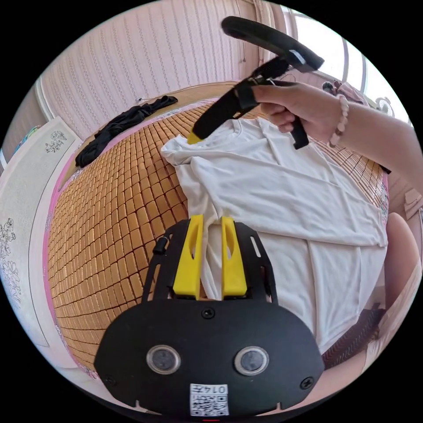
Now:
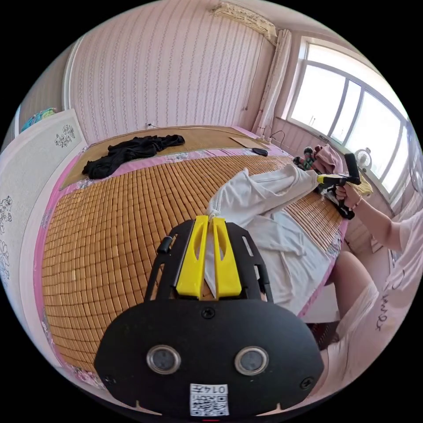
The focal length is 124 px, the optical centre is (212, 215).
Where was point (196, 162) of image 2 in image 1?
[191, 112]
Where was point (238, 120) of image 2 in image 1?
[239, 73]
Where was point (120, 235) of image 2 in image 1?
[97, 212]
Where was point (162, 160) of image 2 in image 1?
[150, 121]
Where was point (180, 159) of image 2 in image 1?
[171, 114]
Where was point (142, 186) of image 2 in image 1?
[125, 152]
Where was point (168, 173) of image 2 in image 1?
[155, 130]
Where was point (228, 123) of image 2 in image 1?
[228, 78]
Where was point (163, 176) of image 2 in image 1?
[149, 134]
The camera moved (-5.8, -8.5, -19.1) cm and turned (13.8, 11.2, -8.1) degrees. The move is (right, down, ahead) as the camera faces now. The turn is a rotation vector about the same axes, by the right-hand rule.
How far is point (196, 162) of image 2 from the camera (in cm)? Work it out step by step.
Same point in image 1: (191, 112)
Lens distortion: too large to triangulate
Depth by eye ≈ 85.7 cm
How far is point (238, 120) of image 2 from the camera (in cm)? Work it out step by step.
Same point in image 1: (239, 73)
Lens distortion: too large to triangulate
Depth by eye ≈ 202.0 cm
